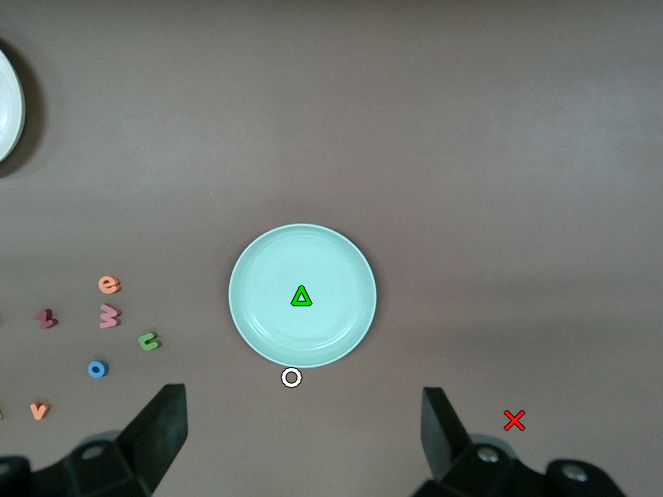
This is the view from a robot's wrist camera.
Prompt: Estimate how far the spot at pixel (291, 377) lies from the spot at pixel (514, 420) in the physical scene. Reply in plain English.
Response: About 13.0 inches.

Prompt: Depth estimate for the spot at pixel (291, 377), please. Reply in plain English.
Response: 22.8 inches or so.

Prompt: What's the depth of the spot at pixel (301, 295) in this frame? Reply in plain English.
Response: Looks like 21.9 inches.

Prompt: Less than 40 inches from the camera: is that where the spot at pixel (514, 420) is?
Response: yes

